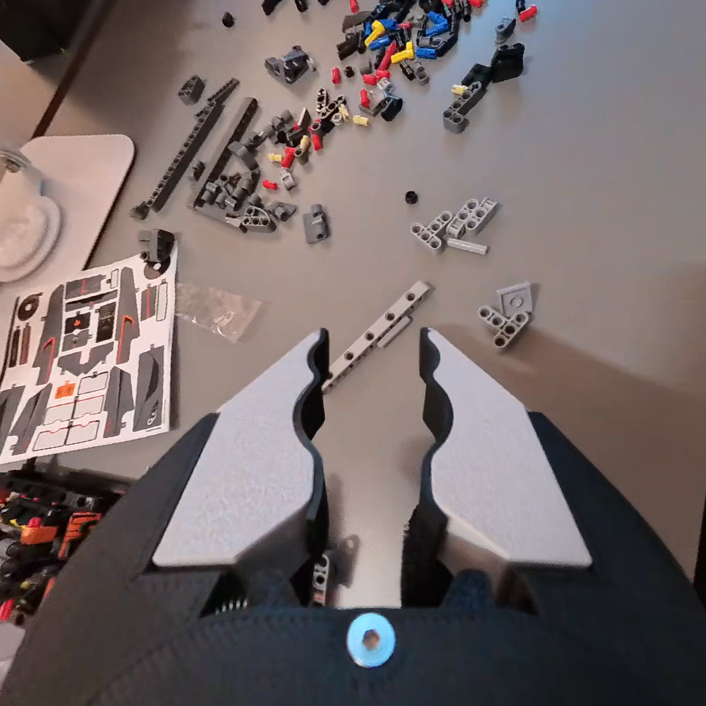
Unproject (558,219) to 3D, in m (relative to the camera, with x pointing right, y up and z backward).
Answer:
(0.115, 0.073, -0.210)

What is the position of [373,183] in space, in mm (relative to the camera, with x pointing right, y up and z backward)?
(15, 112, -262)

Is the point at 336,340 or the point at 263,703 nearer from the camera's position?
the point at 263,703

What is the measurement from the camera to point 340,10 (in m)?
0.33

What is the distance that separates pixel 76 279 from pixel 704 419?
1.389 feet

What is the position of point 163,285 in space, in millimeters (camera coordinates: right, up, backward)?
(-137, 49, -295)

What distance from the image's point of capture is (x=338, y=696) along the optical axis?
4.2 centimetres

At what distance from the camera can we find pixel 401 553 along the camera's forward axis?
184 mm

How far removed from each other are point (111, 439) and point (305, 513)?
0.24 metres

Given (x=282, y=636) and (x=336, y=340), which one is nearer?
(x=282, y=636)

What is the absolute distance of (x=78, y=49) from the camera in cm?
45.5

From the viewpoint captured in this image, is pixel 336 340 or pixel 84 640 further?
pixel 336 340

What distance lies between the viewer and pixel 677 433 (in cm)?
16.0

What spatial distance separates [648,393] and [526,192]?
0.419 feet

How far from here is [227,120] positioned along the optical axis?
334 mm

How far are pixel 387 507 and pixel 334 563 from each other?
0.04m

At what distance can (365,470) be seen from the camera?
0.20 metres

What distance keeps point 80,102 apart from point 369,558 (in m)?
0.51

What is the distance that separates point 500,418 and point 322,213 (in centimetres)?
21.1

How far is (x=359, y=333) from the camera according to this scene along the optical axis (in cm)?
23.0

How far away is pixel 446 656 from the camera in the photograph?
0.148 ft
